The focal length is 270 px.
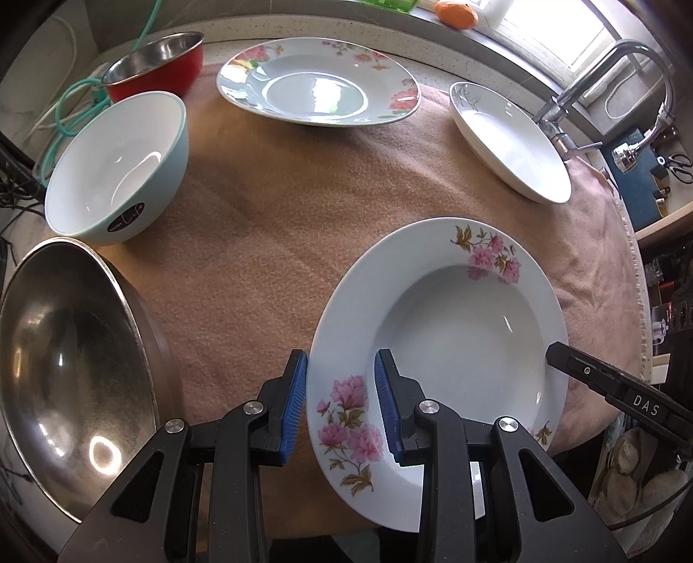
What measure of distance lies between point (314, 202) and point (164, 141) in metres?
0.111

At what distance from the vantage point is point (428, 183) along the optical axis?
0.619 feet

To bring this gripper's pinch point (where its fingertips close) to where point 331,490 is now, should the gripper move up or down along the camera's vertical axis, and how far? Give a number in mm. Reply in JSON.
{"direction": "down", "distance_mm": 90}

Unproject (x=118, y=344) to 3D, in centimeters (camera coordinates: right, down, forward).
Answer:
(-13.3, 3.4, 11.5)

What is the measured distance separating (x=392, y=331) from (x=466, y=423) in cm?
7.6

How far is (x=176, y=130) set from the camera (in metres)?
0.110

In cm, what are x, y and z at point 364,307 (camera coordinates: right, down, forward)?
(1.1, 1.0, 13.3)

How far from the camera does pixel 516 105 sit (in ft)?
1.178

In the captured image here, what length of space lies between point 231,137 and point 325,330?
163mm

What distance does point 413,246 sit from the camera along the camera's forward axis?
0.146m

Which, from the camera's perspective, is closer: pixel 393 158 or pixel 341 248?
pixel 341 248

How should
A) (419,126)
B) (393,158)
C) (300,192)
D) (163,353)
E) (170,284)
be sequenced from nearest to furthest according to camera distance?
(163,353) < (170,284) < (300,192) < (393,158) < (419,126)

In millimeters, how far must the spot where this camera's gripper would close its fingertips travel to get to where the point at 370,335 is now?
18

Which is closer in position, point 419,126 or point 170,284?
point 170,284

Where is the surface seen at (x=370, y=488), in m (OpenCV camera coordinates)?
(0.015, 0.104, 0.108)

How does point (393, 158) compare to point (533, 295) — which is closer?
point (533, 295)

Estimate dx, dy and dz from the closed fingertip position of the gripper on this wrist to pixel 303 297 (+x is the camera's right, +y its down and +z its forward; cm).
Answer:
(-2.2, -2.9, 2.5)

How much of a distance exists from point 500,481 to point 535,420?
0.144 meters

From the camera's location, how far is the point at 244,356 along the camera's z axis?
140 mm

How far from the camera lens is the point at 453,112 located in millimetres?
202

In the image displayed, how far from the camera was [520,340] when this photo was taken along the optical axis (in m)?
0.162

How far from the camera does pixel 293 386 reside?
0.093 meters

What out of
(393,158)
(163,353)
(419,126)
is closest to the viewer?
(163,353)

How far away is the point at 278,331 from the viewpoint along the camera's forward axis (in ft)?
0.483

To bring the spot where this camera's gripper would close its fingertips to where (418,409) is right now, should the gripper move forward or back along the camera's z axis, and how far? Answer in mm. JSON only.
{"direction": "back", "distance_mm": 56}

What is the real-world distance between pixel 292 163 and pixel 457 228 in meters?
0.120

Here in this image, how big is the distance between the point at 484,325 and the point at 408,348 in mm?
61
